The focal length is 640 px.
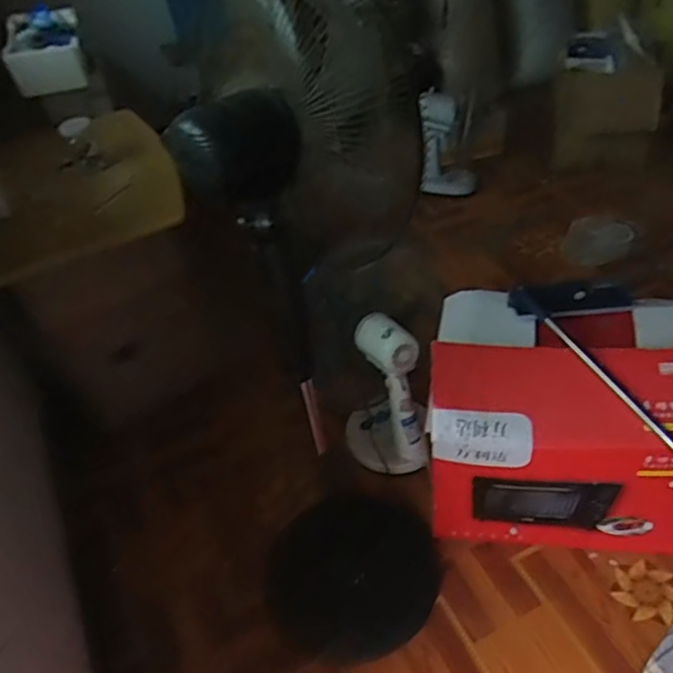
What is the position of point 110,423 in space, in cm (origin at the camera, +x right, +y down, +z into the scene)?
(-62.5, 24.7, 183.1)

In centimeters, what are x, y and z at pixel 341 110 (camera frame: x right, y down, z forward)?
(0.9, -26.3, 78.2)

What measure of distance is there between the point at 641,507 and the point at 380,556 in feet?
1.896

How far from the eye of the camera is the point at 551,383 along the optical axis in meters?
1.193

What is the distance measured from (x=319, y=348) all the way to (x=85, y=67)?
1.172 metres

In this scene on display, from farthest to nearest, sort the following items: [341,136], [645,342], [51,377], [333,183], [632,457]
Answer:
[51,377] → [645,342] → [632,457] → [333,183] → [341,136]

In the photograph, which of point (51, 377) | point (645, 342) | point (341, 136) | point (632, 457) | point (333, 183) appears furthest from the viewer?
point (51, 377)

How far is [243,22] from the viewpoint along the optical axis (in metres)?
0.905

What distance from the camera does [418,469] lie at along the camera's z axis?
5.318 feet

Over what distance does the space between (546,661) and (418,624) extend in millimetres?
276

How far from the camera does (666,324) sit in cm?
136.9

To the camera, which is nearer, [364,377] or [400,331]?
[400,331]

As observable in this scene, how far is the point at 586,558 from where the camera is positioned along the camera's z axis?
4.516ft

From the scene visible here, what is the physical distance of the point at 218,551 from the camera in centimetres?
149.0

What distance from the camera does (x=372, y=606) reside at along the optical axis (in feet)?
4.375

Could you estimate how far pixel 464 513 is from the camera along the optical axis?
1.407 meters

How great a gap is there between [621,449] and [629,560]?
0.405 meters

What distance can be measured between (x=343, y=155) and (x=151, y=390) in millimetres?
1211

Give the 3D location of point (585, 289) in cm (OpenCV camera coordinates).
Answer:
(54.9, -10.3, 137.4)

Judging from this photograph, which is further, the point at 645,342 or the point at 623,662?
the point at 645,342

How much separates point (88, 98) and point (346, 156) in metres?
1.668

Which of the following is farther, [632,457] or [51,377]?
[51,377]

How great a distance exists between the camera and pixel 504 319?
138.9 cm
